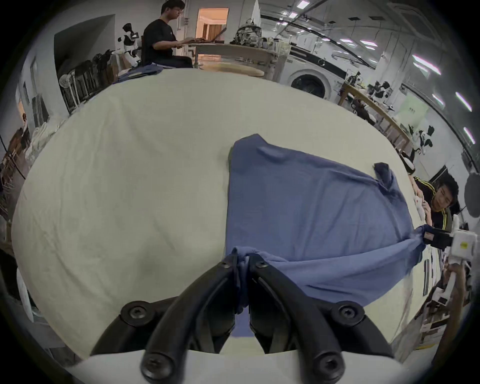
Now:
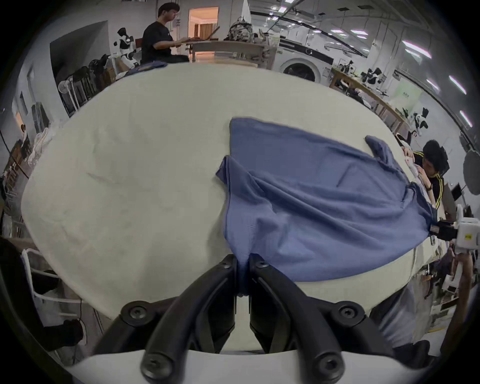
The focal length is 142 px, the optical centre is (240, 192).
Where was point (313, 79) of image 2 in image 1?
[323, 94]
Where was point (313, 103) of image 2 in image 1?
[329, 143]
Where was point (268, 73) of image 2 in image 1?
[275, 87]
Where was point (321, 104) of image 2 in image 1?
[337, 141]
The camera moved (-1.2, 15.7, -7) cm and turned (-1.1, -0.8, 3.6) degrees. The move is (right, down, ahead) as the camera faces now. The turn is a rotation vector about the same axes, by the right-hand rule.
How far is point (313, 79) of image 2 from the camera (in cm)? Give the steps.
Same point in image 1: (323, 94)
Lens distortion: too large to triangulate
Depth by eye ≈ 104.9 cm
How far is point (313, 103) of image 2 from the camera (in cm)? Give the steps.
Same point in image 1: (329, 143)
Lens distortion: too large to triangulate
Depth by eye ≈ 41.4 cm
